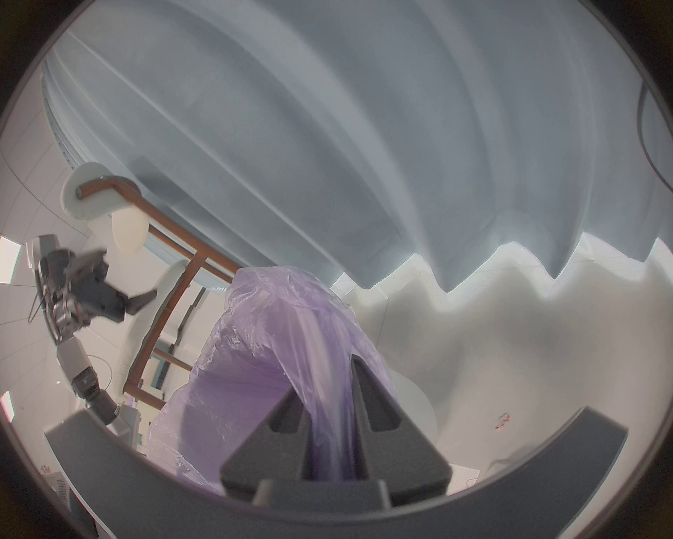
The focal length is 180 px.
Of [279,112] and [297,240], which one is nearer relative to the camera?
[279,112]

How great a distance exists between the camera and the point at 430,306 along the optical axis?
1.216 feet

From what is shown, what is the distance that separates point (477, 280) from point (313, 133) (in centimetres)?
41.3

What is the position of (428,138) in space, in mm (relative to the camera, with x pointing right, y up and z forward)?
(103, 150, 164)

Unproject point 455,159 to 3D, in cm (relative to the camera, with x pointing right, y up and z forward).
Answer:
(15.1, 14.0, 18.3)

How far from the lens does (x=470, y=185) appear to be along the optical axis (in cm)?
20.7

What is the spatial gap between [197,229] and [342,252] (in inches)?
19.47

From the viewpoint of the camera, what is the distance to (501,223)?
0.257 meters

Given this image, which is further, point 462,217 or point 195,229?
point 195,229

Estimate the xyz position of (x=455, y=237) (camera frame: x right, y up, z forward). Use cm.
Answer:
(19.1, 5.3, 25.8)

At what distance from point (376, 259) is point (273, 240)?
0.271 meters

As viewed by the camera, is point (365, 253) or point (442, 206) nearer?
point (442, 206)

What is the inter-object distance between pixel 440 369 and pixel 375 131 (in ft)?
1.253

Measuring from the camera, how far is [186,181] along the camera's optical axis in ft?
1.034

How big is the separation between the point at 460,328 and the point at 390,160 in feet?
1.047

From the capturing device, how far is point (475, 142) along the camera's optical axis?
6.68 inches

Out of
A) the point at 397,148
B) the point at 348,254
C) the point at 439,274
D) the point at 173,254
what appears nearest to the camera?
the point at 397,148

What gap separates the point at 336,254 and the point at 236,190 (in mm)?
277

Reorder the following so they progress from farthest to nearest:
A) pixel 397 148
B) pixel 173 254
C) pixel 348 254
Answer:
pixel 173 254, pixel 348 254, pixel 397 148

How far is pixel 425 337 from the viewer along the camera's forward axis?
0.338m

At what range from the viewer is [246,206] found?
1.304 feet

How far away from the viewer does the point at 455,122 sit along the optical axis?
0.499 feet

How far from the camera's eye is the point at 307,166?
0.280 m
